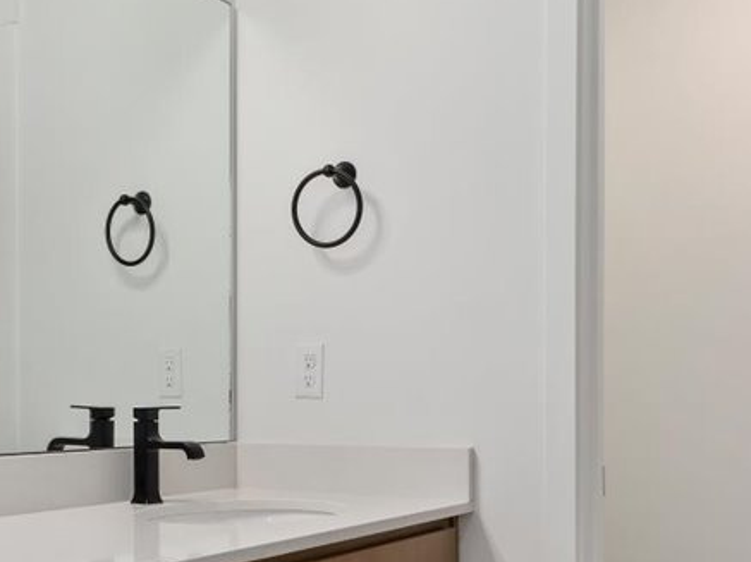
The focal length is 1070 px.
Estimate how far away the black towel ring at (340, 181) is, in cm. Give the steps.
Edge pixels: (329, 162), (329, 251)
Real size ≈ 18.1 cm
Size in pixels = 251 - 162 = 89 px
Depth = focal length · real size / size in pixels = 1070 · 18.1 / 89 = 217.6 cm
